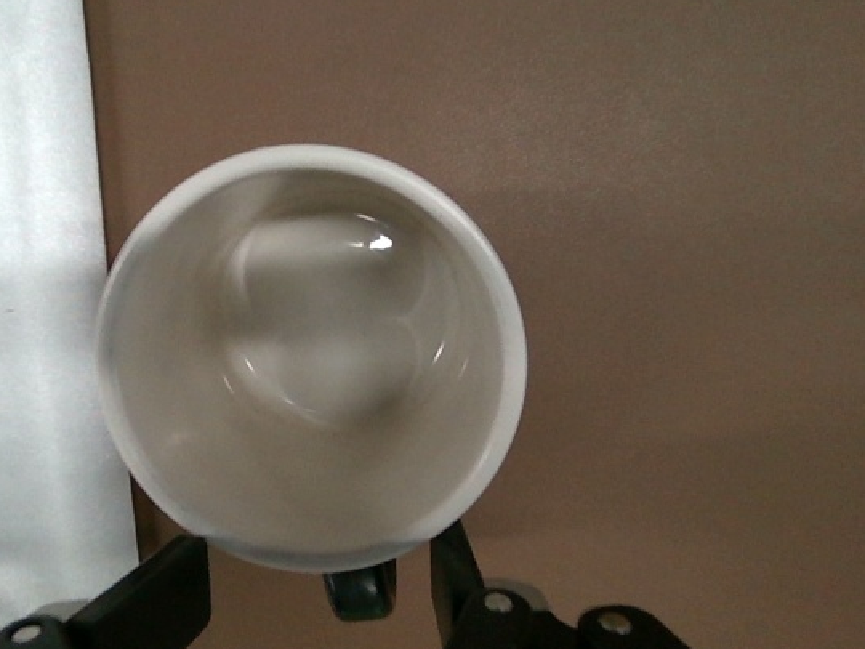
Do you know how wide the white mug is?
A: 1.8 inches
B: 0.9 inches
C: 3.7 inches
C
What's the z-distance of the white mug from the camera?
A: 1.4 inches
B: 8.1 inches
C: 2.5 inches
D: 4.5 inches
B
